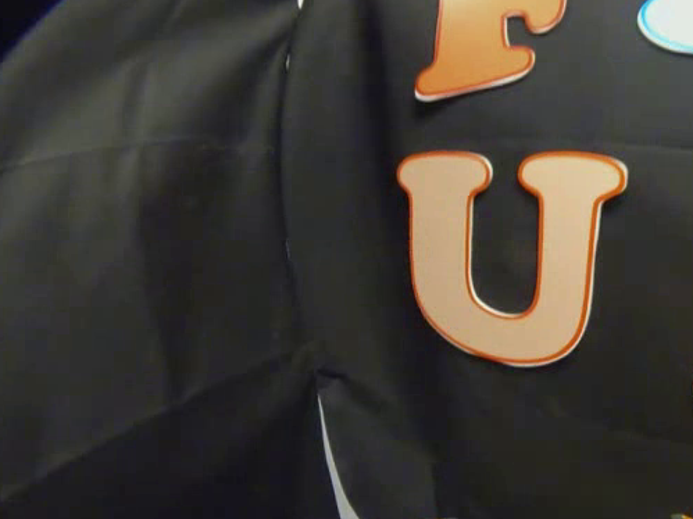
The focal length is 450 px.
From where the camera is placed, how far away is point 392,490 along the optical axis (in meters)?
0.830

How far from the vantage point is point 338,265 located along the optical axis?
0.810 metres

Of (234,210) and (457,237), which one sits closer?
(457,237)

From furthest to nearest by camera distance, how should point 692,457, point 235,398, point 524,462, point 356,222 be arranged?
point 356,222 → point 235,398 → point 524,462 → point 692,457

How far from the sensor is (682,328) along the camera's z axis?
0.380 m

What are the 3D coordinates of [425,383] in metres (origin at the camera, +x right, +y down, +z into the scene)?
(0.131, 0.243, 0.735)

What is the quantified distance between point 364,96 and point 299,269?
37.0cm

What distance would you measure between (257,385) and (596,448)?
561mm

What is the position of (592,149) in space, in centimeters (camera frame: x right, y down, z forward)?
(27.5, -16.4, 46.4)

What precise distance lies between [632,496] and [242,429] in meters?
0.630

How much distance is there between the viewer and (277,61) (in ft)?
2.758

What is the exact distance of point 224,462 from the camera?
66.2 cm

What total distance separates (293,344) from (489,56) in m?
0.632

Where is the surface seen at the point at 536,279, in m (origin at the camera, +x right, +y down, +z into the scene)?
(0.242, 0.027, 0.531)

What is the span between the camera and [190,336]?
0.656 metres

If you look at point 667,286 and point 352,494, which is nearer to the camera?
point 667,286

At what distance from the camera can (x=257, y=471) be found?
28.12 inches

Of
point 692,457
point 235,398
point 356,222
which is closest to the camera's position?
point 692,457

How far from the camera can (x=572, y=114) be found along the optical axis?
0.484m

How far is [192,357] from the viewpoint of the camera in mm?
653

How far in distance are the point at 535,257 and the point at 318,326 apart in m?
0.452

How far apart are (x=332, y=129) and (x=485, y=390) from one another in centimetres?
58.2

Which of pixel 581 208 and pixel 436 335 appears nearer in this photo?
pixel 581 208
